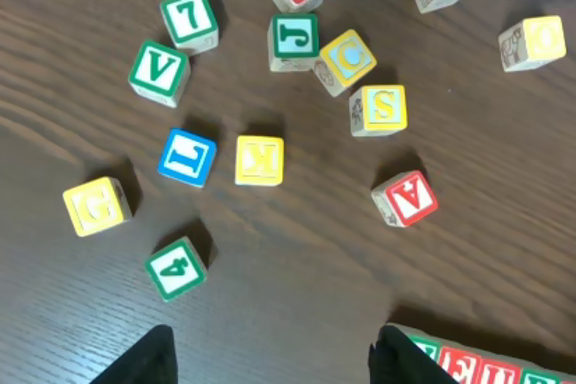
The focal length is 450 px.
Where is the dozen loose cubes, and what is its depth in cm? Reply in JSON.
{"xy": [260, 162], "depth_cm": 29.3}
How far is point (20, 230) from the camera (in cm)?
30.4
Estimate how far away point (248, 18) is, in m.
0.326
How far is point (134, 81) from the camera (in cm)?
28.6
